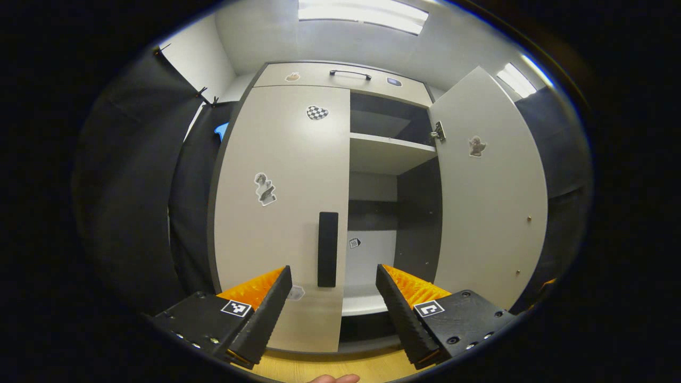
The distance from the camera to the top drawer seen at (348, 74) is 34.0 centimetres.
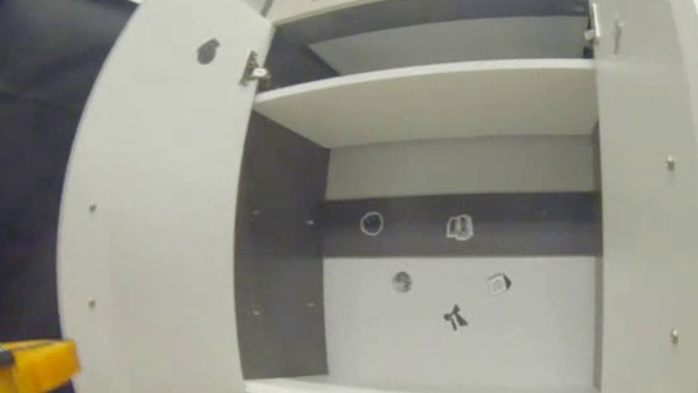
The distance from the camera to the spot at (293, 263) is 70.8 centimetres.
